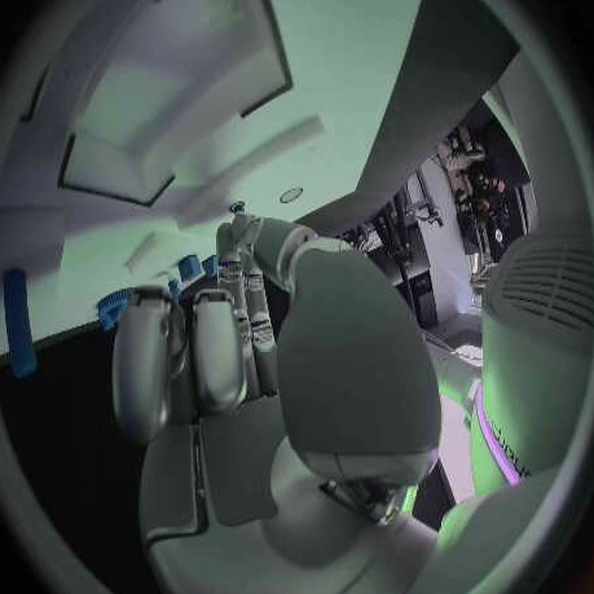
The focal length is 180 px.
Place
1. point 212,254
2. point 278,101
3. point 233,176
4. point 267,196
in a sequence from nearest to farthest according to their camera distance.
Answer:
point 278,101 < point 233,176 < point 267,196 < point 212,254

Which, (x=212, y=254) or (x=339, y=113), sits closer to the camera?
(x=339, y=113)

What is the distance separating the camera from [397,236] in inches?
22.35

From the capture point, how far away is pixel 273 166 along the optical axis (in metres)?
0.097

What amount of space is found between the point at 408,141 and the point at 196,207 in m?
0.211

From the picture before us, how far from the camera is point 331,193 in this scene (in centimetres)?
20.3

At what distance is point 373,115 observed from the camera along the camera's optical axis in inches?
3.47

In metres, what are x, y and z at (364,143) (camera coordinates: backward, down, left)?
(-0.119, -0.104, -0.058)

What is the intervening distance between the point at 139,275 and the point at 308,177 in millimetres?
183

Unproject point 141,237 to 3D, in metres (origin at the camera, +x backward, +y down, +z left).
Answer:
(-0.091, -0.034, 0.111)

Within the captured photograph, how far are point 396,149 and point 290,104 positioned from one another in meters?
0.152

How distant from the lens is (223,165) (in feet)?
0.264

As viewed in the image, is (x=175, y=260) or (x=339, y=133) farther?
(x=175, y=260)

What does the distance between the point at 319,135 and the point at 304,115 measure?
2.0 cm

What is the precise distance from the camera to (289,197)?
15.3 cm

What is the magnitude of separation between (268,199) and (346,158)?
7.7 cm

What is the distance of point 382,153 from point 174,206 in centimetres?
19.5

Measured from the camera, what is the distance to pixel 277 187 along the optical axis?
0.410ft

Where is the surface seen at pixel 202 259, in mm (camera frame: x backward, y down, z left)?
(-184, -35, 111)

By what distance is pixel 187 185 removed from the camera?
0.079 metres

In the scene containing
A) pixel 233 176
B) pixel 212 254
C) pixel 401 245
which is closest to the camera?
pixel 233 176

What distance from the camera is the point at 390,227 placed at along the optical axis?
0.556 metres

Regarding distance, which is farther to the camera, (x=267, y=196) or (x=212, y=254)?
(x=212, y=254)
